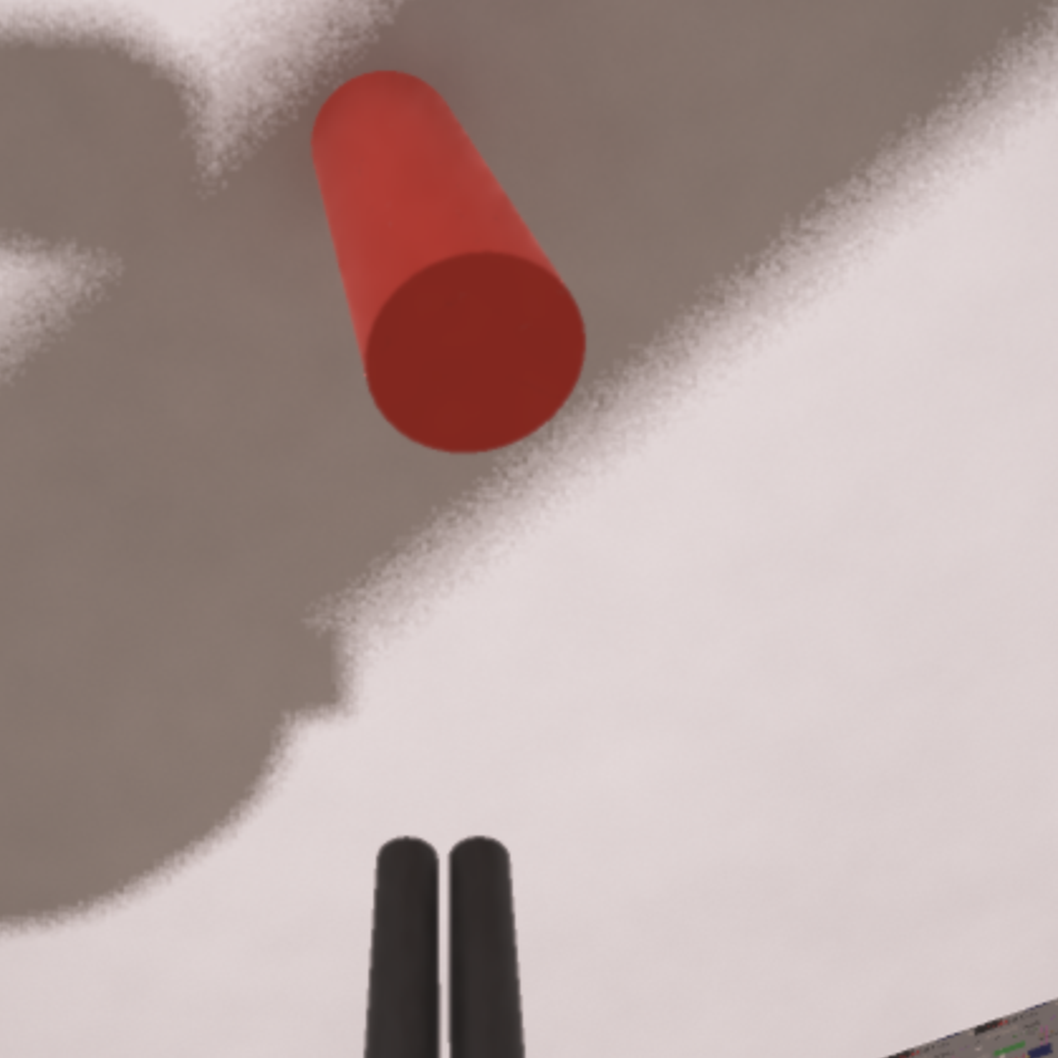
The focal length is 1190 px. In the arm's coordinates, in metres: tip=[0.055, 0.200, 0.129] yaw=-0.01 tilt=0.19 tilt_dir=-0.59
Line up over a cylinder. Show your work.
Cylinder: at (440, 271)
Spot straight below the gripper: (341, 402)
Error right in the picture ≈ 0.005 m
Error up in the picture ≈ 0.046 m
Picture right, in the arm's axes = (cos(yaw), sin(yaw)) = (cos(-0.01), sin(-0.01)) = (1.000, -0.010)
Picture up, in the arm's axes = (-sin(yaw), cos(yaw)) = (0.010, 1.000)
Move = error right × picture right + error up × picture up = 0.005 × (1.000, -0.010) + 0.046 × (0.010, 1.000) = (0.005, 0.046) m
Target = tip + move = (0.055, 0.200) + (0.005, 0.046) = (0.060, 0.246) m
Distance to move = √(0.005² + 0.046²) = 0.046 m
Lined up before the move (within 0.02 m)? 0.046 ≥ 0.02, so no
